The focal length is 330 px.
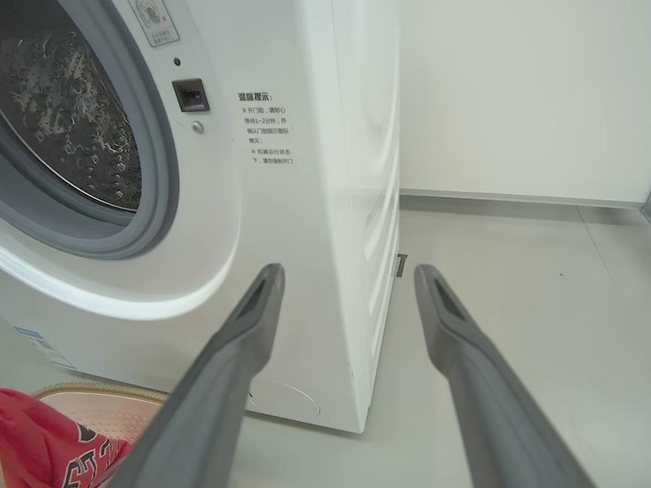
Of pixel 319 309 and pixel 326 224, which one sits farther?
pixel 319 309

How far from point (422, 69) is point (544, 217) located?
49.9cm

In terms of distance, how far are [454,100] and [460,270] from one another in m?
0.376

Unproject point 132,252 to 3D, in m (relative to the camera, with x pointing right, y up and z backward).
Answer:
(-0.202, -0.009, -0.350)

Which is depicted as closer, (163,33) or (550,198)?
(163,33)

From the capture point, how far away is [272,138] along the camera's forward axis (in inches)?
8.35

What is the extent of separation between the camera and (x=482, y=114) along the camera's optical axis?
0.719 m

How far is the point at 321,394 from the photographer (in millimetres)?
404

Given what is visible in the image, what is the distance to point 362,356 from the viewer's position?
0.396 m

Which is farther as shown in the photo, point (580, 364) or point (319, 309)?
point (580, 364)

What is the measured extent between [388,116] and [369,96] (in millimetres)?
144

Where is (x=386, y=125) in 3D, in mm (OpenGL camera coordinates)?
(82, 158, -441)

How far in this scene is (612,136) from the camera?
2.192ft

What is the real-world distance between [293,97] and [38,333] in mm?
576

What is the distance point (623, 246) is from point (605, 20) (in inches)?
19.01

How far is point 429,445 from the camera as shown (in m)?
0.451

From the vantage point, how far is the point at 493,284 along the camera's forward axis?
0.684 metres

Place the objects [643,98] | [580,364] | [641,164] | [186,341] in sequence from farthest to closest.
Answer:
[641,164], [643,98], [580,364], [186,341]

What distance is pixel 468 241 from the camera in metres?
0.802

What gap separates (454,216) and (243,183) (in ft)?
2.527

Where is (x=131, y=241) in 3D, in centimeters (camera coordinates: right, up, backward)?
(-19.7, 0.2, -34.0)

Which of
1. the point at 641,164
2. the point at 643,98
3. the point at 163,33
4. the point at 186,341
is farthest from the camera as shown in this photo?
the point at 641,164

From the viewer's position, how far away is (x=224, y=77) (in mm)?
195
